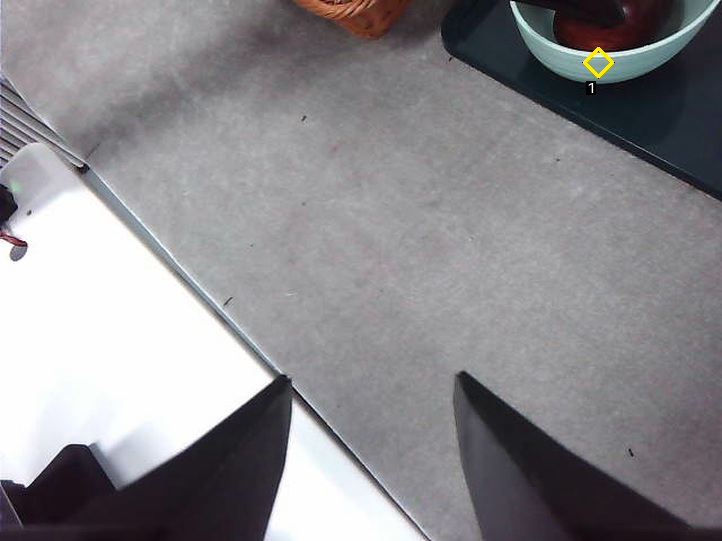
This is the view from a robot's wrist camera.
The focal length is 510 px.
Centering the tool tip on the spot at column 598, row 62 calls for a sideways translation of 12.8 centimeters right.
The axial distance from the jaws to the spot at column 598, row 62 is 20.7 centimeters.
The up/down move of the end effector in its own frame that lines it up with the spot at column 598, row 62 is 7.7 centimeters up.
